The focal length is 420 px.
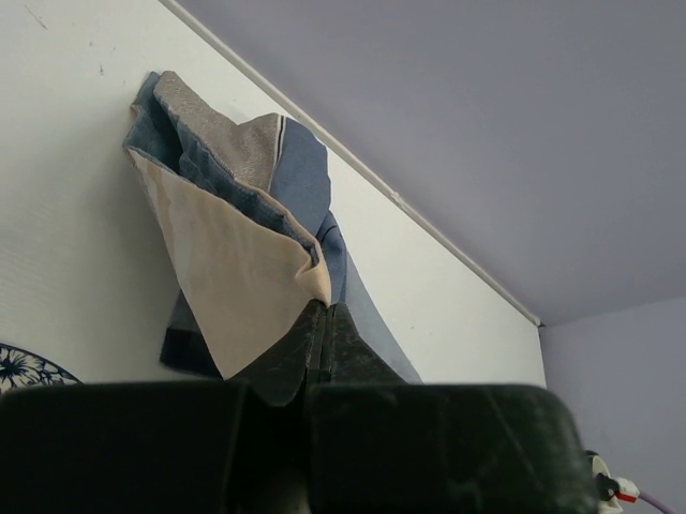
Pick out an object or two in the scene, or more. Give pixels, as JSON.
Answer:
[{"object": "cloth", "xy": [230, 246]}]

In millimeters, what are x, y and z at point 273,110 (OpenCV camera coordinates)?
(-90, -190, 521)

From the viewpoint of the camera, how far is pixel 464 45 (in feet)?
1.606

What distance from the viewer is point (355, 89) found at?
55.3cm

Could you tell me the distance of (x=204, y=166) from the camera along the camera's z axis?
13.80 inches

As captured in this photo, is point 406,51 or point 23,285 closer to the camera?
point 23,285

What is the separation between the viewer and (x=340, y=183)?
0.575 m

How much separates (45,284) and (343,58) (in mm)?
411

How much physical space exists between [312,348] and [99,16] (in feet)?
1.454

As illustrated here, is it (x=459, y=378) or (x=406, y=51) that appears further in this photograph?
(x=459, y=378)

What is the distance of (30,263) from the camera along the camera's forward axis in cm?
28.1

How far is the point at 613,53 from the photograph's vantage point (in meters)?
0.474

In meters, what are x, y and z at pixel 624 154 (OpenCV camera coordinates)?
(0.390, -0.152, 0.582)

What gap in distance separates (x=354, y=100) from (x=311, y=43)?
91mm

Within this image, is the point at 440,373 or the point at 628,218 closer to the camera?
the point at 440,373

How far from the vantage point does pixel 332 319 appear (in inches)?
4.79

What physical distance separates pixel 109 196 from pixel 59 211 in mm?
40

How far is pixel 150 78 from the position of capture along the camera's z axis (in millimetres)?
401
